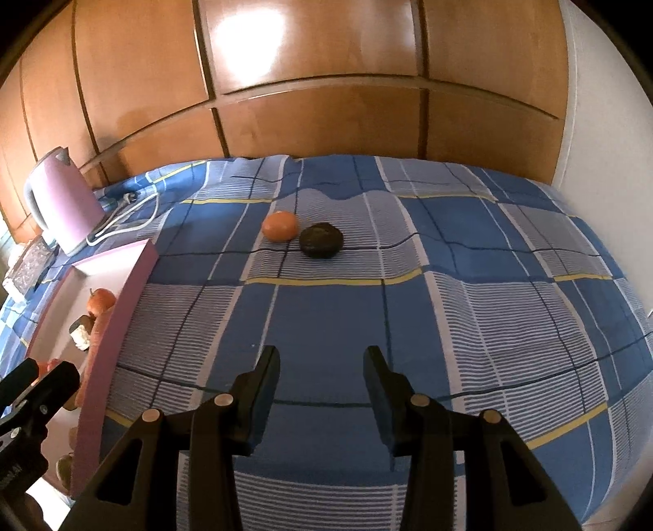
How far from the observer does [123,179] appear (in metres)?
0.45

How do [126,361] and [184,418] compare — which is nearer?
[184,418]

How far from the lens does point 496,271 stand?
0.671 feet

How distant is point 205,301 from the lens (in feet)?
0.71

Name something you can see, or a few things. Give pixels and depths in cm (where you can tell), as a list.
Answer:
- white wall [600,102]
- orange [279,225]: 25.0 cm
- dark round fruit [321,240]: 23.2 cm

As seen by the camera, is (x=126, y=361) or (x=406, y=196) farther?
(x=406, y=196)

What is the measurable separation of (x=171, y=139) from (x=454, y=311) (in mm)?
576

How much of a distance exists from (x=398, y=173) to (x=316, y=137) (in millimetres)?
173

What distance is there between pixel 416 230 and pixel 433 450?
216 mm

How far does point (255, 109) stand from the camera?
369 millimetres

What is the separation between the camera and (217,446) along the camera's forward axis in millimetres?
52

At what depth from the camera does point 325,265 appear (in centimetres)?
23.4

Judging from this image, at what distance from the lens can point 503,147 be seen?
36.2 cm

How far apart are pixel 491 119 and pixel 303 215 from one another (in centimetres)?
43.6

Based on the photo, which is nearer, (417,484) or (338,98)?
(417,484)

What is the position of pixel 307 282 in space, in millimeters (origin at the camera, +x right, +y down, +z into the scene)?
(-11, -2, 220)

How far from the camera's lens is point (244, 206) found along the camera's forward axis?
32.9 cm

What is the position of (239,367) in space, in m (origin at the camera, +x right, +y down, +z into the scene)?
(-0.057, 0.058, 0.165)
